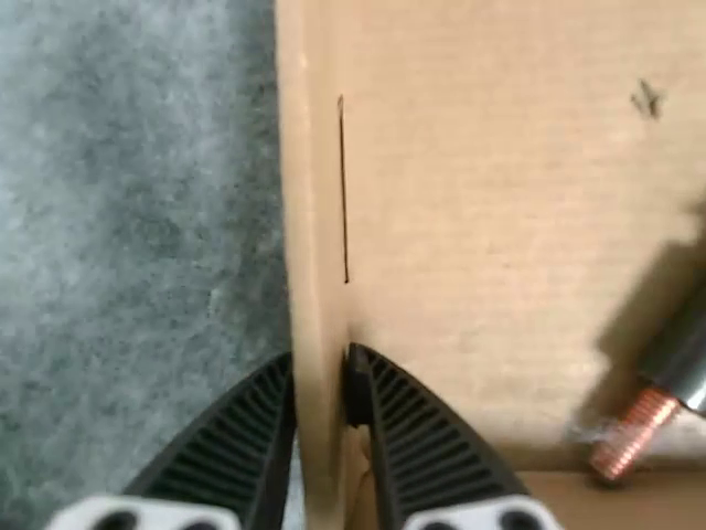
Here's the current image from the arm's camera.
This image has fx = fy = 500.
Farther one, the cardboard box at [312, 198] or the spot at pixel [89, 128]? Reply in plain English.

The spot at pixel [89, 128] is more distant.

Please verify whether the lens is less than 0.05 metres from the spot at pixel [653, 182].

No

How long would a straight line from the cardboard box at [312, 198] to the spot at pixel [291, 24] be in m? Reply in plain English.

Just about 0.03 metres.

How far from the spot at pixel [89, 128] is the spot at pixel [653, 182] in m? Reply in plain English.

That's roughly 0.15 metres.

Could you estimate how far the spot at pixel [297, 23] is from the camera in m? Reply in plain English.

That's 0.10 metres.

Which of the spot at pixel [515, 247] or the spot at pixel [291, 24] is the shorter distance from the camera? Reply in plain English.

The spot at pixel [291, 24] is nearer the lens.

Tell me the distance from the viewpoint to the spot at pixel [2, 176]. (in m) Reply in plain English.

It's about 0.14 metres away.

